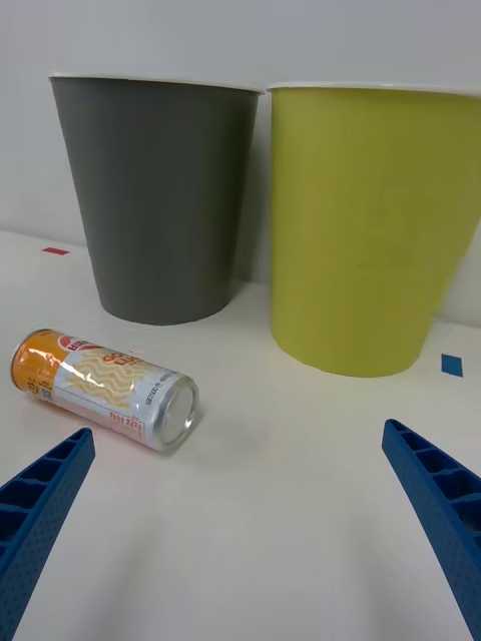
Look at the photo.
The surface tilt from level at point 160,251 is 86°.
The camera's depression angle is 28°.
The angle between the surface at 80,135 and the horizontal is 82°.
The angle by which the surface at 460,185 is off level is 84°.
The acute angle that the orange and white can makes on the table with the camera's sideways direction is 18°.
